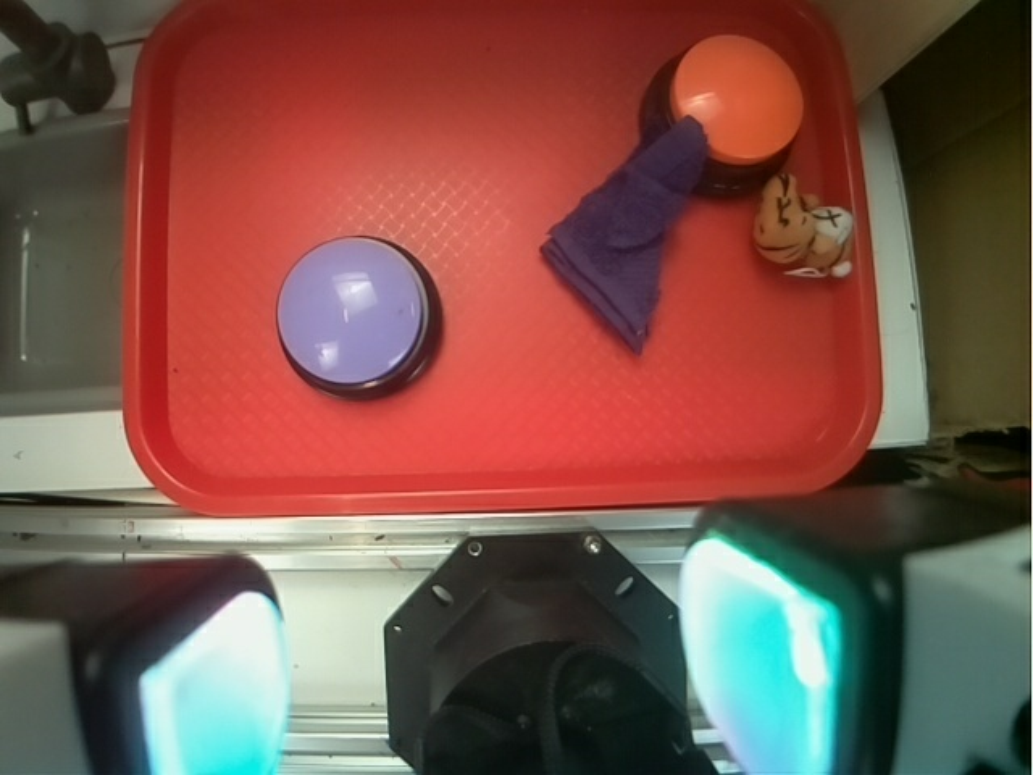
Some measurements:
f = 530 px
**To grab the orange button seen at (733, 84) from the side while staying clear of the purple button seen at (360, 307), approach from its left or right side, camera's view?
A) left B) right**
B) right

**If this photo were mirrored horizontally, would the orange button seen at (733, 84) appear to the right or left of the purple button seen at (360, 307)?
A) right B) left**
B) left

